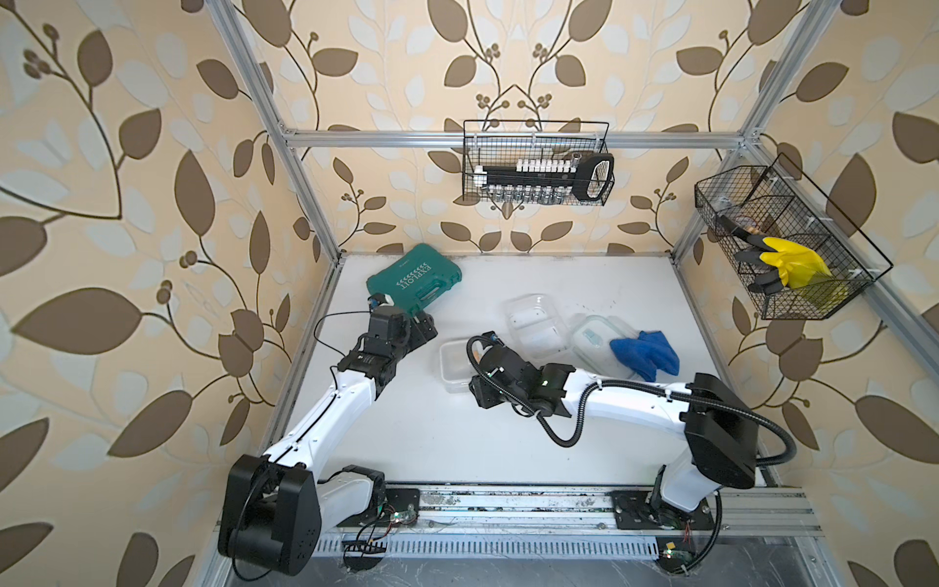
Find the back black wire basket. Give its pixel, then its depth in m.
(542, 163), 0.827 m
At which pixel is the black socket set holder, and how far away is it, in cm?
(532, 179), 86.4 cm
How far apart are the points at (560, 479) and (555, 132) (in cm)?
83.8
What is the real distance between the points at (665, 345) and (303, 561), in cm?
91.6
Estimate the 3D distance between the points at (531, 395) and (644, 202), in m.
0.792
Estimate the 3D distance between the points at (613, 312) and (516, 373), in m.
0.578
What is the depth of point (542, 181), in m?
0.872
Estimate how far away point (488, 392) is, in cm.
72.6
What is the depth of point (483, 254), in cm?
126.6
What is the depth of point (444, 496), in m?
0.770
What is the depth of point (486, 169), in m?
0.836
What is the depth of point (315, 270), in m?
1.101
